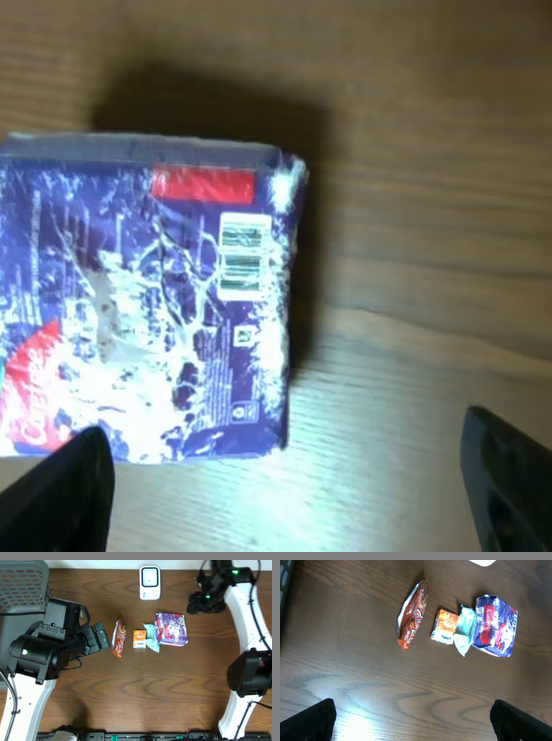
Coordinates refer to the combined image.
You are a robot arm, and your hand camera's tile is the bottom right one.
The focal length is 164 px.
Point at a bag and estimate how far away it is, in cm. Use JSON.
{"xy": [412, 615], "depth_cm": 37.5}
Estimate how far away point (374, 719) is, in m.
0.377
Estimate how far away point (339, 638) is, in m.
0.351
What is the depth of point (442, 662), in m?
0.423
